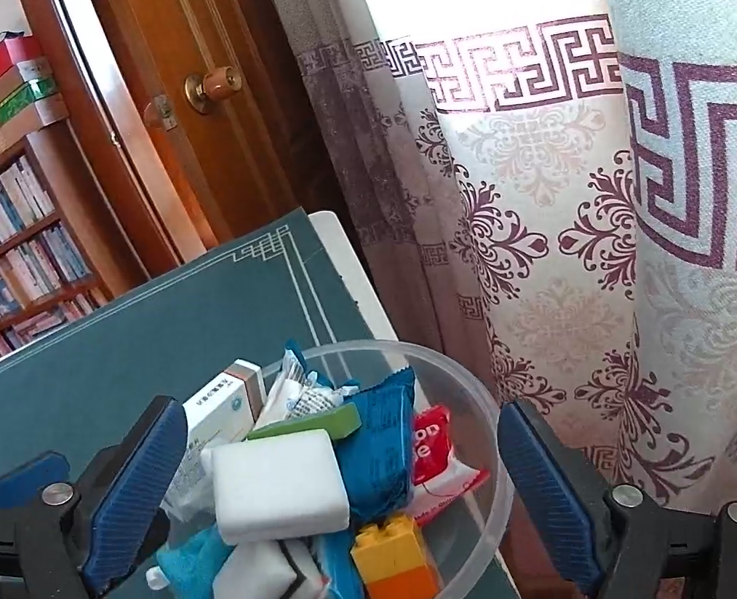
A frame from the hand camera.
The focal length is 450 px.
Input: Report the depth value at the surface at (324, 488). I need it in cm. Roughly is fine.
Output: The camera is 19cm from the surface at (324, 488).
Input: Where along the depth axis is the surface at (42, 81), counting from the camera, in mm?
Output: I'd estimate 1010mm.
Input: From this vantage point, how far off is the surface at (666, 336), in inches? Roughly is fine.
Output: The depth is 4in.
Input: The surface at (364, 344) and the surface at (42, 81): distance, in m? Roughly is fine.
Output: I'd say 1.42m.
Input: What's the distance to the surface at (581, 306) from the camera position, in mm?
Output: That's 312mm.
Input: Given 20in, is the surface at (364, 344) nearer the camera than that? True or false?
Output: True.
